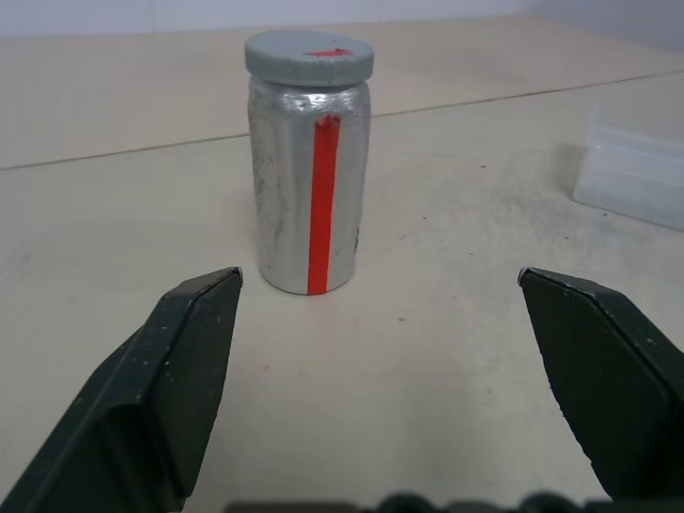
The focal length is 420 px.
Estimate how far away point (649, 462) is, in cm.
6.3
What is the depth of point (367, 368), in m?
0.159
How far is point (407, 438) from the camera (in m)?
0.140
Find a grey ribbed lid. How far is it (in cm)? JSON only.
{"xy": [291, 58], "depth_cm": 13.7}
